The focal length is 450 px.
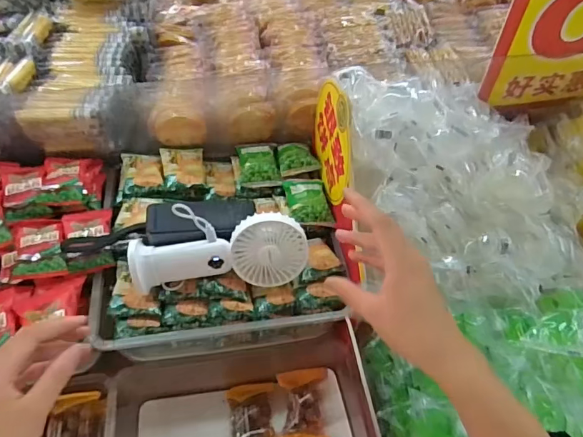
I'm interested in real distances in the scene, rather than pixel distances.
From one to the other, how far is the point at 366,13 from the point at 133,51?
403 mm

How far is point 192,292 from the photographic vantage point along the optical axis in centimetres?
52.3

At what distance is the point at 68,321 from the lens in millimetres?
364

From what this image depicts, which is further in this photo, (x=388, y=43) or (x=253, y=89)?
(x=388, y=43)

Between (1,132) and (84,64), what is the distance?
0.152m

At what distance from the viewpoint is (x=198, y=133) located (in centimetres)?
63.7

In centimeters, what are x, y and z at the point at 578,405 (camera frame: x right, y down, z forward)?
(28.2, 18.4, 43.8)

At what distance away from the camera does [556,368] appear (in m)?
0.470

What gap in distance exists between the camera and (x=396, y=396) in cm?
50.1

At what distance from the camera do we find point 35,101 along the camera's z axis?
1.917ft

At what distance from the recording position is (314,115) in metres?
0.640

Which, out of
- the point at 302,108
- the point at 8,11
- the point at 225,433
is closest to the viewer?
the point at 225,433

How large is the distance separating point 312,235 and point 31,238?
1.117 ft

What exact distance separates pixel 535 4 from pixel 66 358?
2.047 ft

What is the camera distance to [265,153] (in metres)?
0.636

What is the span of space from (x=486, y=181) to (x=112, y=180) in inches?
19.64

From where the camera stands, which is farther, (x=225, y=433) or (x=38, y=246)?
(x=225, y=433)

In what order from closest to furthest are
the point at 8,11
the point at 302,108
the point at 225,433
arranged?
the point at 225,433 → the point at 302,108 → the point at 8,11

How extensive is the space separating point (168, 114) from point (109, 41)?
0.204m

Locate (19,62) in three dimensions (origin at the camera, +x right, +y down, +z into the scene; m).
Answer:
(-0.386, -0.222, 0.632)

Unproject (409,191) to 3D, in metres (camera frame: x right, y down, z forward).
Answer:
(0.131, -0.030, 0.495)

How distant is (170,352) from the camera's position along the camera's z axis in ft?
1.826

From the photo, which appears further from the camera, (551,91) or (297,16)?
(297,16)
